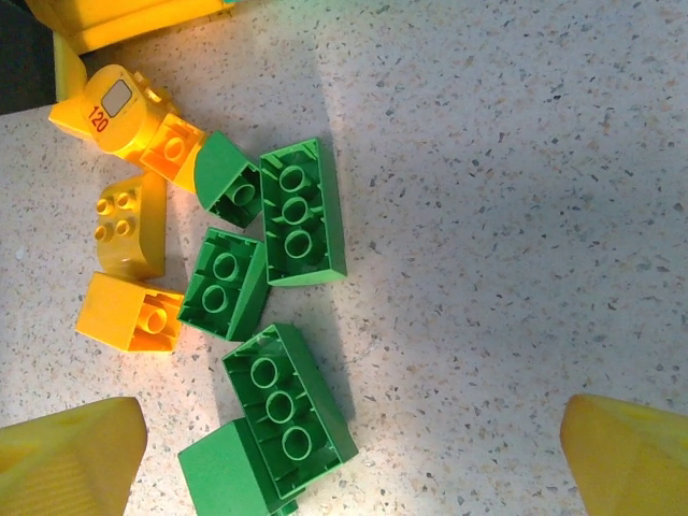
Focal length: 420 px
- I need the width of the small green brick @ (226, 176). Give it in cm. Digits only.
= 4.0
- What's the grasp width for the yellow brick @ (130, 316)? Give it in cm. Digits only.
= 3.2
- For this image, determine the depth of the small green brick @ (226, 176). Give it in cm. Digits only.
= 19.6
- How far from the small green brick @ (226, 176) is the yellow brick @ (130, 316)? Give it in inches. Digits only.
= 3.2
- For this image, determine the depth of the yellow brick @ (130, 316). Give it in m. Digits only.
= 0.200
